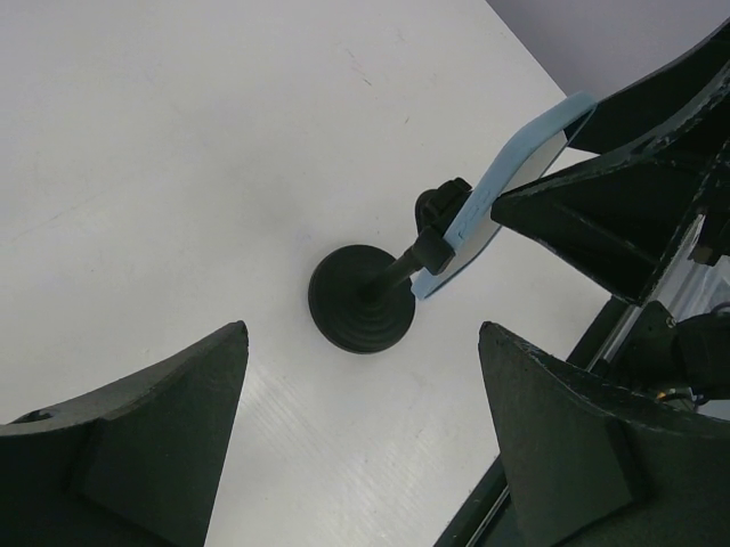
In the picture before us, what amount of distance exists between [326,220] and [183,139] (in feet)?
0.534

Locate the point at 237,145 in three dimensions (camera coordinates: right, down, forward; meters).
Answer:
(-0.134, -0.140, 0.461)

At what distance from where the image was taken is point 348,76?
1.768ft

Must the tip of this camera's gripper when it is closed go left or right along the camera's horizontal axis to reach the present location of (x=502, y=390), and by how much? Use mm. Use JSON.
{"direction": "right", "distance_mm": 39}

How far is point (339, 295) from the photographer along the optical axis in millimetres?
435

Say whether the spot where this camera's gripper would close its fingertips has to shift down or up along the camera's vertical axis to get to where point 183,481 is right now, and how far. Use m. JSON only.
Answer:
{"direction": "down", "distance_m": 0.027}

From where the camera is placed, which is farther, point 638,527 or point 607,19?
point 607,19

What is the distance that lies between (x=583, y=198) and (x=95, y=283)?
1.233 ft

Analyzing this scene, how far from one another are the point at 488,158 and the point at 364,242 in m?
0.223

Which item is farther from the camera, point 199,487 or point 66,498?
point 199,487

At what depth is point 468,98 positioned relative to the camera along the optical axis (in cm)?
60.0

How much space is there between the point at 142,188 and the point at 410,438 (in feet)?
1.141

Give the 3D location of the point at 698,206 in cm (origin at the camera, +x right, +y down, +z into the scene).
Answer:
(11.8, -2.6, 15.8)

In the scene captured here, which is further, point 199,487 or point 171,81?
point 171,81

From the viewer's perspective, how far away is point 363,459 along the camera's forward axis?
41.4 cm

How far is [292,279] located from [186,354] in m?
0.331

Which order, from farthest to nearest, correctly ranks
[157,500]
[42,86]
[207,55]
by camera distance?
1. [207,55]
2. [42,86]
3. [157,500]

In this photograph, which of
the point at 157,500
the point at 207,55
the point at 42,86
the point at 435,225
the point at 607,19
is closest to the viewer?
the point at 157,500

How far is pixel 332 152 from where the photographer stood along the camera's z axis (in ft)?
1.638

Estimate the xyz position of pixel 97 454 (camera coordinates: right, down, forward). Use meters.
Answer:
(-0.041, 0.027, 0.068)

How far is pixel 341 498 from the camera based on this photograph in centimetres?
39.8

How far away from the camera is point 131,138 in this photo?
0.424m

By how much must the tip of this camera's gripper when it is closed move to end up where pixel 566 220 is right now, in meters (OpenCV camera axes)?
(0.089, -0.044, 0.046)

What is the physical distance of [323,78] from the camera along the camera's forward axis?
52.5cm

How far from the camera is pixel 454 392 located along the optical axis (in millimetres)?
467

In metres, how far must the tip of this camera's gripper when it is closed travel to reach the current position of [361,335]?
0.287

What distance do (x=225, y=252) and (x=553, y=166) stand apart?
0.454m
